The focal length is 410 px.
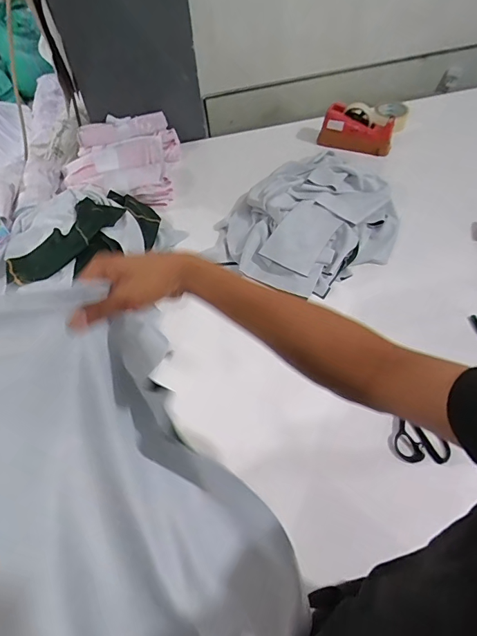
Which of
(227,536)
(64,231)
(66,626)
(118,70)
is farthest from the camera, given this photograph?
(118,70)

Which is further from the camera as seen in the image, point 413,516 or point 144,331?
point 413,516

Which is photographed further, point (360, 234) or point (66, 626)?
point (360, 234)

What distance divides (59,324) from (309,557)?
48.7 cm

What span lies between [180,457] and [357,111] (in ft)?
3.620

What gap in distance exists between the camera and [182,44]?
1069 mm

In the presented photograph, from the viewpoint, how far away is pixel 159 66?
1129mm

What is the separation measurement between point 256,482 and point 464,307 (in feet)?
3.896

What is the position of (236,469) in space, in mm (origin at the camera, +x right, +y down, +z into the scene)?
(-4, 246, 665)

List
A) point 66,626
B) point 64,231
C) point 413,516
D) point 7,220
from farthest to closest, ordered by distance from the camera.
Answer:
point 7,220 → point 64,231 → point 413,516 → point 66,626

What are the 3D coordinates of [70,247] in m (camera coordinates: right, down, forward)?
(-0.348, -0.145, 0.850)

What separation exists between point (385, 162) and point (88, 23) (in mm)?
874

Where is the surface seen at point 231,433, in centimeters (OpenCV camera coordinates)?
(-1.3, 20.3, 72.5)

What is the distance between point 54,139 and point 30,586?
1.384 m

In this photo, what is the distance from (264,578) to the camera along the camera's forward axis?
1.259 ft

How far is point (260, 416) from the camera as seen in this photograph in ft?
2.436

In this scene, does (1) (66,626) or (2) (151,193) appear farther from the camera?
(2) (151,193)

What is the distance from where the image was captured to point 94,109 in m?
1.158

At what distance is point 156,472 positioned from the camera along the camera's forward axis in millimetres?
412

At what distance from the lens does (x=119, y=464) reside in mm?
397

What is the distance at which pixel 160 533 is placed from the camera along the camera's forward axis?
0.383 meters

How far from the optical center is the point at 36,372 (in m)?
0.375

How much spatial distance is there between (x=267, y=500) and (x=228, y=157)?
37.30 inches
